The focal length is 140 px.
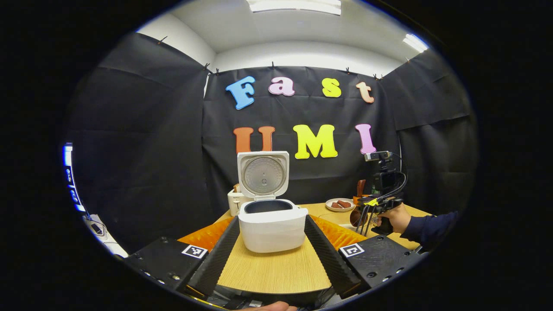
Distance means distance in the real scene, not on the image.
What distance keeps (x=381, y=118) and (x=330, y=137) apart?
0.639 metres

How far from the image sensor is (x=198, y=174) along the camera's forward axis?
34.83 inches

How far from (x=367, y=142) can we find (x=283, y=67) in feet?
3.535

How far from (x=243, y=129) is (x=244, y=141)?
0.110 metres

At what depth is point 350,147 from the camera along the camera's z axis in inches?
39.98

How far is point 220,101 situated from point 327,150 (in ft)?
3.244

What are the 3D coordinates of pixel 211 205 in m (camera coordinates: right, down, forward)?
(-0.521, 0.431, 0.955)

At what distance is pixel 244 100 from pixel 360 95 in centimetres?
108.3

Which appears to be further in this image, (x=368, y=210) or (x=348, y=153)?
(x=348, y=153)

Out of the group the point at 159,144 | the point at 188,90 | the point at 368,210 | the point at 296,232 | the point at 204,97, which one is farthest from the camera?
the point at 204,97

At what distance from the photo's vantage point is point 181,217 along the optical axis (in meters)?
0.677

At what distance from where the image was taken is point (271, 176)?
0.614 meters

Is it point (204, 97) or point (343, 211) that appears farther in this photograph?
point (204, 97)

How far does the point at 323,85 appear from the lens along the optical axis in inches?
40.62

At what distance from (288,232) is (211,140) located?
91.7cm

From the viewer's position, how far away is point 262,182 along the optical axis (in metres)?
0.607

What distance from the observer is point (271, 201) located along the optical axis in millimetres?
601

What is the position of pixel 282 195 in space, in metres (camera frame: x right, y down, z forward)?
(0.046, 0.318, 1.006)

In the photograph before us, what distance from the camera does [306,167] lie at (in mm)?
1030

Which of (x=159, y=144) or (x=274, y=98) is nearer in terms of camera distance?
(x=159, y=144)

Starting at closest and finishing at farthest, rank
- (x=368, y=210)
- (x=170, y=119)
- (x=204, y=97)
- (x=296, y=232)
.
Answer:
(x=368, y=210) → (x=296, y=232) → (x=170, y=119) → (x=204, y=97)

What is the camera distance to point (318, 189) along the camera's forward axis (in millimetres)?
1006

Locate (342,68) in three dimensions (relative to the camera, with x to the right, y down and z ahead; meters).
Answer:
(0.689, -1.060, 1.028)
